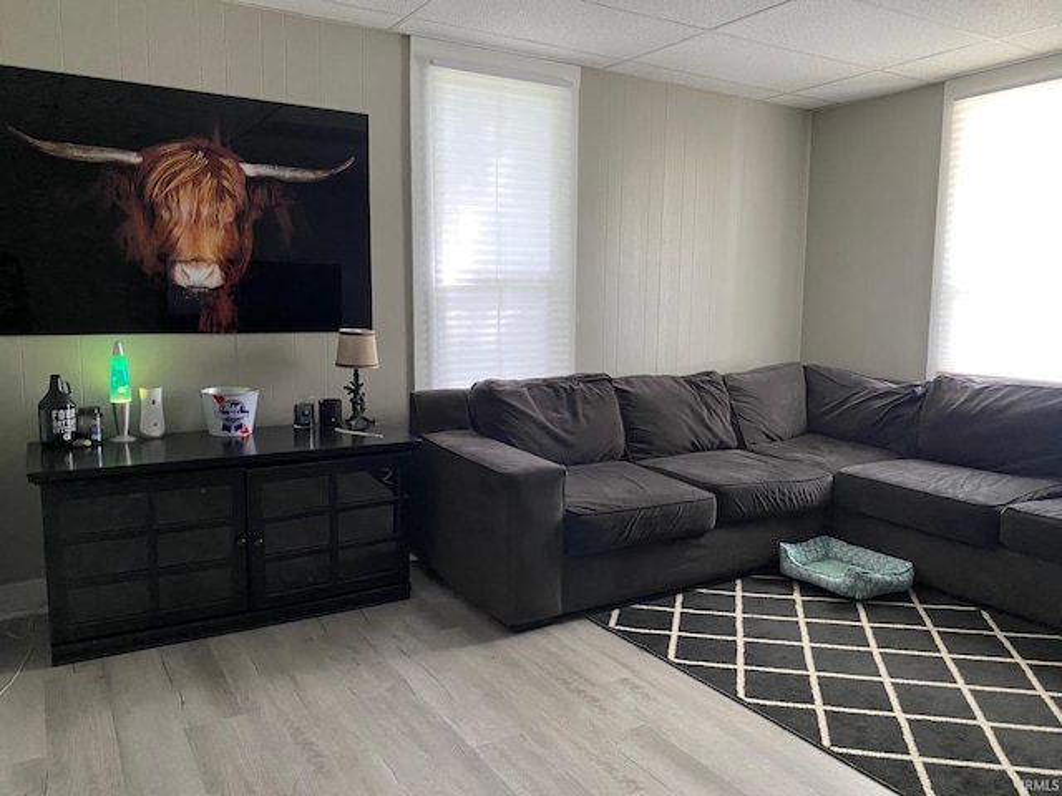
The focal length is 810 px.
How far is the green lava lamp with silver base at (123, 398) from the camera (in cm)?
305.7
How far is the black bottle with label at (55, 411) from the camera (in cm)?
289.3
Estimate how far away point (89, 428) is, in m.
2.988
